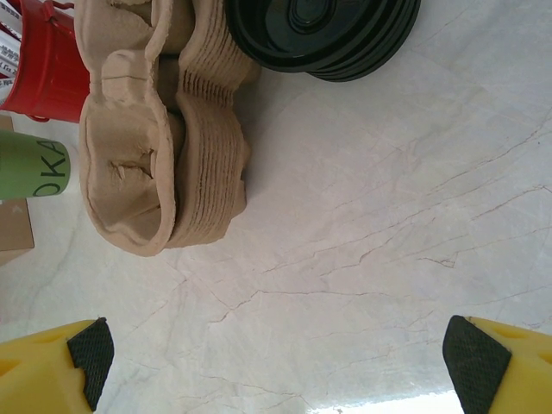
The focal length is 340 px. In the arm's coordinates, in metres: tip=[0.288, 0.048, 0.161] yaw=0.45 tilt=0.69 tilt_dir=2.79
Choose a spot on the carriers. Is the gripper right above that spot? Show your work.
Carriers: pixel (147, 147)
Where the gripper would land: (392, 263)
Error right in the picture ≈ -0.164 m
Error up in the picture ≈ 0.086 m
Picture right, in the arm's axes = (cos(yaw), sin(yaw)) = (cos(0.45), sin(0.45)) = (0.900, 0.435)
Picture up, in the arm's axes = (-sin(yaw), cos(yaw)) = (-0.435, 0.900)
Move = error right × picture right + error up × picture up = -0.164 × (0.900, 0.435) + 0.086 × (-0.435, 0.900) = (-0.185, 0.006) m
New position = tip + move = (0.288, 0.048) + (-0.185, 0.006) = (0.103, 0.054) m
Length of the move = √((-0.185)² + 0.006²) = 0.185 m
Lined up (within 0.02 m)? 0.185 ≥ 0.02, so no
